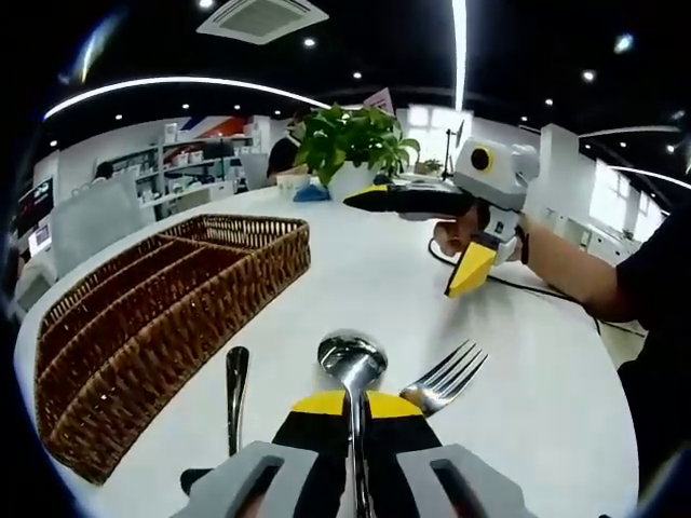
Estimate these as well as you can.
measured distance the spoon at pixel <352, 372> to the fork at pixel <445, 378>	7 centimetres
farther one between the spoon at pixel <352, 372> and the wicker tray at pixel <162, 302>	the wicker tray
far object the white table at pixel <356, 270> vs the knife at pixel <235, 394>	the white table
